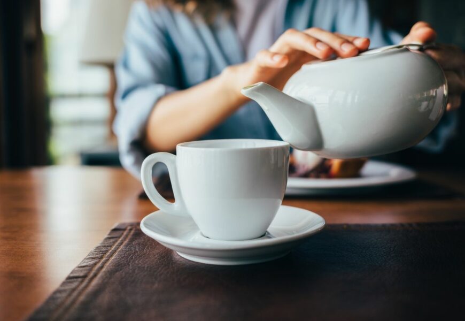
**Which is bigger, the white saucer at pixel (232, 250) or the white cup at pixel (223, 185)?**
Of the white cup at pixel (223, 185) and the white saucer at pixel (232, 250), the one you would call bigger is the white saucer.

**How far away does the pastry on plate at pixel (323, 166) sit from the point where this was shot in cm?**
The z-distance from the camera to the pastry on plate at pixel (323, 166) is 93.9 centimetres.

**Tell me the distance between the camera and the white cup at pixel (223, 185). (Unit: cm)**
The white cup at pixel (223, 185) lies at roughly 54.2 centimetres from the camera.

